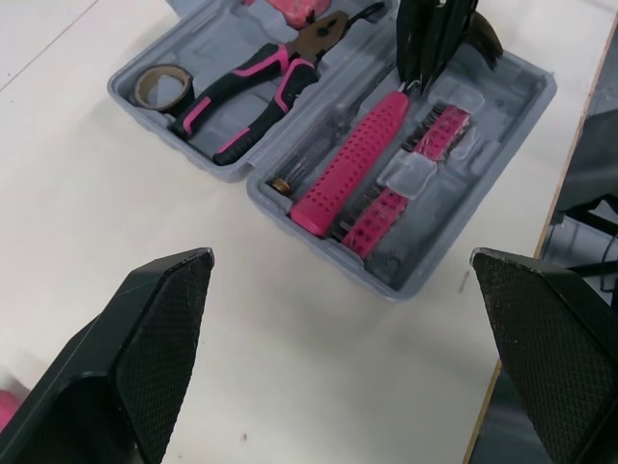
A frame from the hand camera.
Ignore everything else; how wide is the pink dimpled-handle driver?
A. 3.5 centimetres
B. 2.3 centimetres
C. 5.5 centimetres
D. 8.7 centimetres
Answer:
B.
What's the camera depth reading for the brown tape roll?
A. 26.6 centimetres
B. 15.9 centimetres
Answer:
A.
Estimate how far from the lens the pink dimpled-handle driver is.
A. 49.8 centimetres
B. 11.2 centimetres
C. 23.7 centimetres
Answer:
C.
